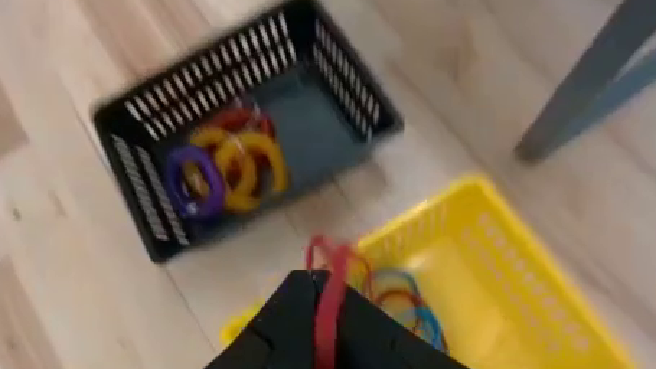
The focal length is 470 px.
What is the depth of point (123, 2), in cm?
38.0
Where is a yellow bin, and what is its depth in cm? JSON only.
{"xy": [526, 335], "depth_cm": 25.2}
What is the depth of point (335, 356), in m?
0.077
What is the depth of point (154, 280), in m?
0.310
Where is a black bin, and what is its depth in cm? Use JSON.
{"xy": [283, 64], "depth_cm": 32.0}
